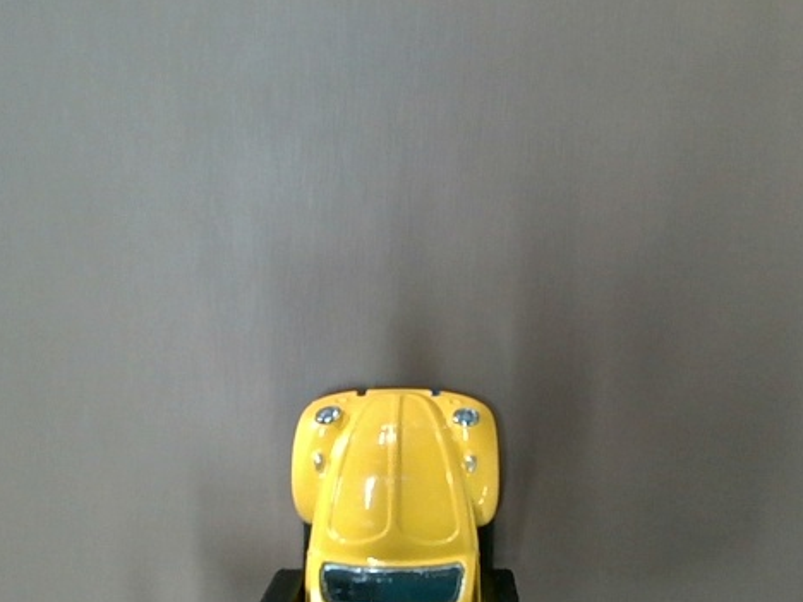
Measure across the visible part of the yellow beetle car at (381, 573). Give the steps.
Actual size ≈ 3.7 cm
Edge pixels: (306, 573), (479, 573)
Size in the image = 479 - 306 = 173 px
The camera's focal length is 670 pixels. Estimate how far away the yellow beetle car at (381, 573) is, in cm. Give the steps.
Distance from the camera = focal length × actual size / size in the image = 670 × 3.7 / 173 = 14.3 cm
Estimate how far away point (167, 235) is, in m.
0.163
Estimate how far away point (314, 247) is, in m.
0.163
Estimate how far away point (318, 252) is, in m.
0.163
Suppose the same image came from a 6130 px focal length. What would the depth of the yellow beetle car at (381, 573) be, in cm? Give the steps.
Distance from the camera = focal length × actual size / size in the image = 6130 × 3.7 / 173 = 131.1 cm
